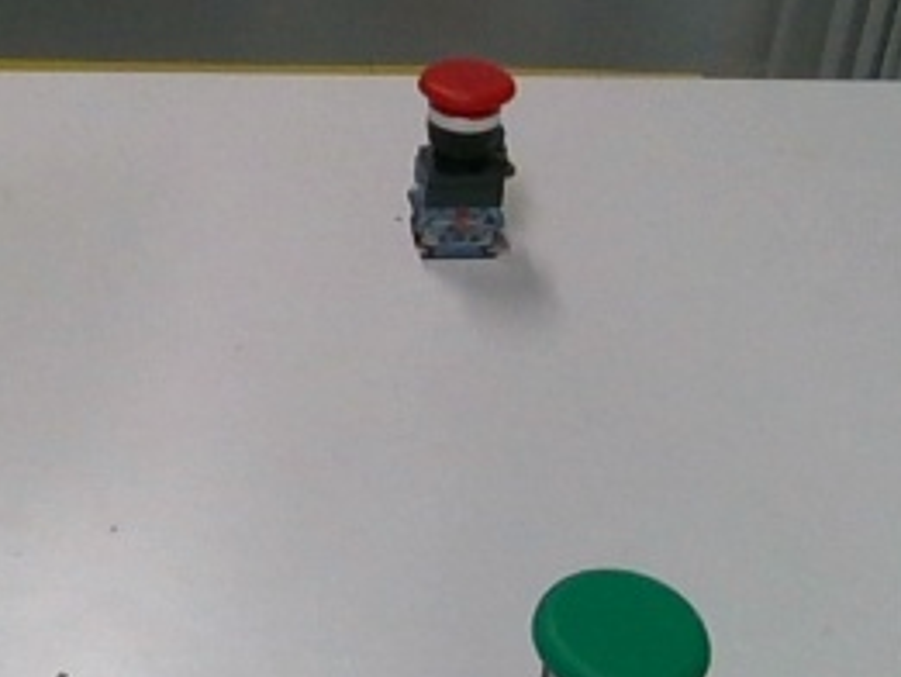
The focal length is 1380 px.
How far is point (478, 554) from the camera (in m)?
0.413
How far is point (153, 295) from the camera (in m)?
0.535
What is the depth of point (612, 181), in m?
0.607
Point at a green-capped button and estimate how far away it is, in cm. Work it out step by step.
Position in the image: (619, 637)
Edge pixels: (536, 640), (705, 640)
Size in the image = 705 − 536 = 169 px
Real size ≈ 3.5 cm
Distance from the camera = focal length × real size ÷ size in the image = 1380 × 3.5 ÷ 169 = 28.6 cm
